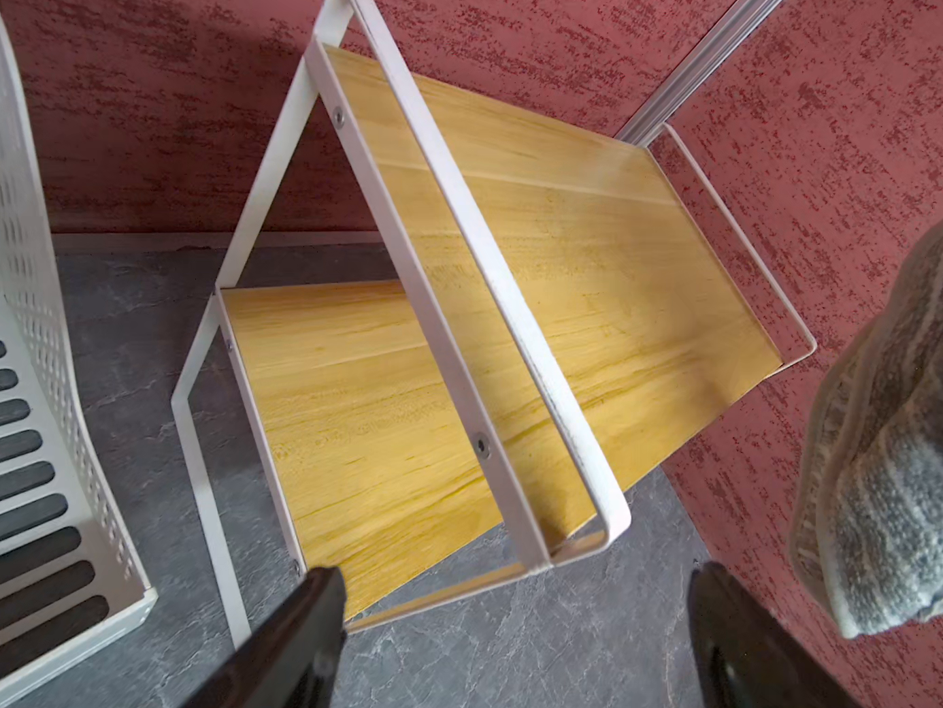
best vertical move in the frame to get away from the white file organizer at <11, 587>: up
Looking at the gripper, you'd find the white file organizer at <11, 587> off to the left in this shot.
